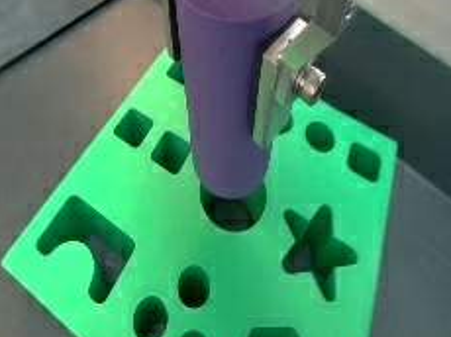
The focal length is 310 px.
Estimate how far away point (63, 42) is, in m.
0.389
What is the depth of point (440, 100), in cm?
28.4
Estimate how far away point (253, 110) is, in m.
0.145
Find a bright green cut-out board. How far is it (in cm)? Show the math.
Location: (326, 202)
Edge pixels: (56, 192), (375, 293)
Span in pixels = √((375 − 56)² + (293 − 192)²) = 335 px
Physical span ≈ 23.7 cm
Depth = focal length × physical span / span in pixels = 310 × 23.7 / 335 = 21.9 cm
